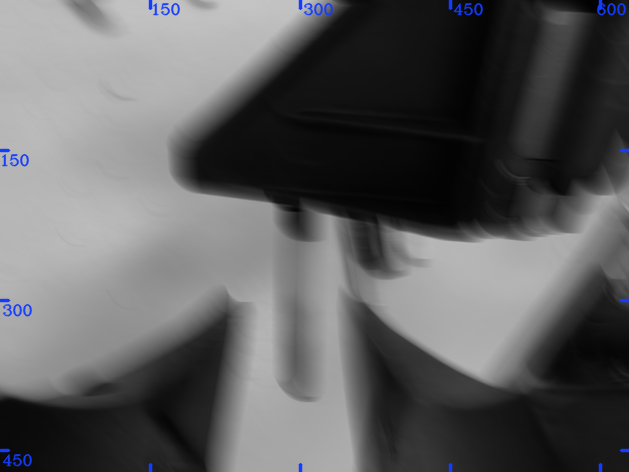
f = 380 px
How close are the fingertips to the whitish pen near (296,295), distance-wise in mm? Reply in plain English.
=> About 13 millimeters straight-line.
